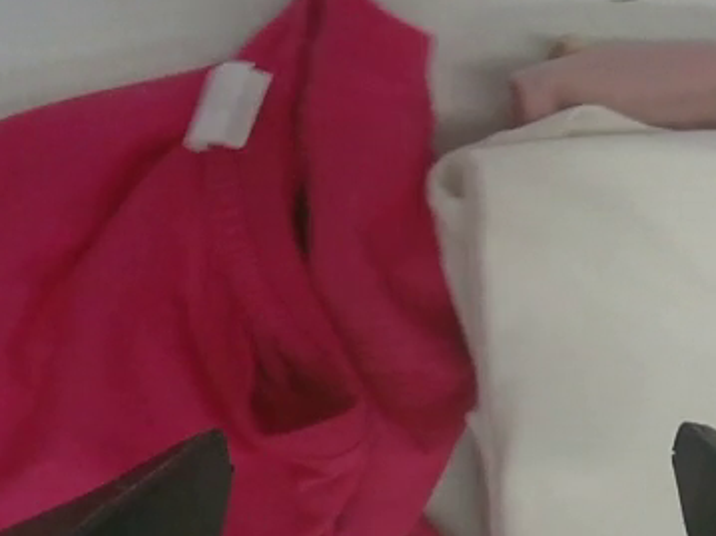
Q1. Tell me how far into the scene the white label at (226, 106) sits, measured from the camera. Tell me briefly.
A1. The z-distance from the camera to the white label at (226, 106) is 27.5 centimeters.

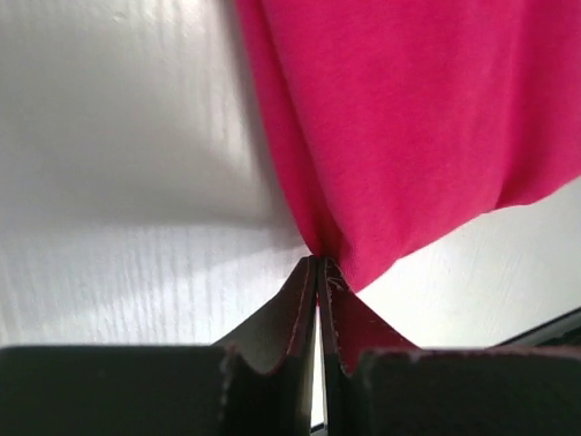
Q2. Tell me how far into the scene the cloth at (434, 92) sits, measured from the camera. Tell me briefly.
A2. The z-distance from the camera to the cloth at (434, 92) is 14.1 centimeters.

